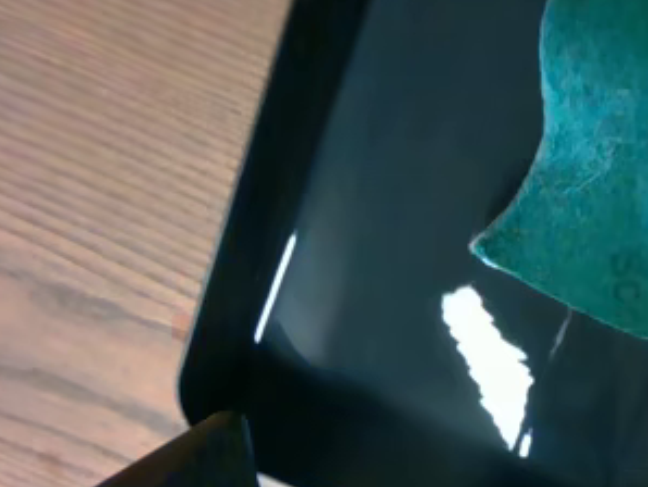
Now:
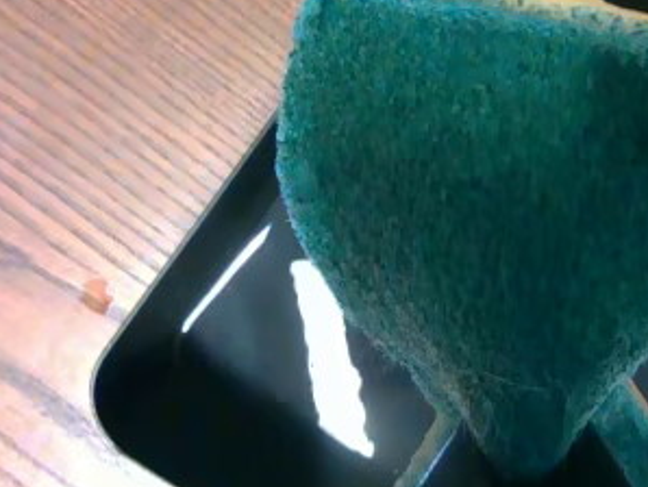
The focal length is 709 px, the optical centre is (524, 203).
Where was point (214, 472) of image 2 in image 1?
[308, 460]
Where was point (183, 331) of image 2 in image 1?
[257, 338]
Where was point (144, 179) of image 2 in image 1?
[191, 213]
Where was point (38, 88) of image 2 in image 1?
[88, 158]
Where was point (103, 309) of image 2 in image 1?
hidden
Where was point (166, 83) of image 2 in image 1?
[185, 123]
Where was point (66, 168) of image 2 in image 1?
[128, 221]
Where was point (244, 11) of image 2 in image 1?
[230, 38]
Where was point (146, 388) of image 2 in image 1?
[234, 396]
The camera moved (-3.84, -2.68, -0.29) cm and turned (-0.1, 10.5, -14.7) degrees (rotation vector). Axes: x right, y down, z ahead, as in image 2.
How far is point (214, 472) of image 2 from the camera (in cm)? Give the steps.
Same point in image 1: (308, 460)
Lens distortion: small
With the camera's turn undone = (308, 460) rotated by (0.1, -10.5, 14.7) degrees = (92, 395)
Shift in x = 92 - 214 = -122 px
Pixels from centre = 92 - 524 = -432 px
Depth = (focal length * move right - pixels from centre * move ahead) / shift = (709 * (-3.84) - (-432) * (-0.29)) / (-122) = (-2722.56 - 125.28) / (-122) = -2847.84 / (-122) = 23.3 cm
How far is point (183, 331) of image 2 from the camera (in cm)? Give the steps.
Same point in image 1: (257, 338)
Lens distortion: small
With the camera's turn undone = (257, 338) rotated by (0.1, -10.5, 14.7) degrees = (68, 253)
Shift in x = 68 - 183 = -115 px
Pixels from centre = 68 - 524 = -456 px
Depth = (focal length * move right - pixels from centre * move ahead) / shift = (709 * (-3.84) - (-456) * (-0.29)) / (-115) = (-2722.56 - 132.24) / (-115) = -2854.8 / (-115) = 24.8 cm
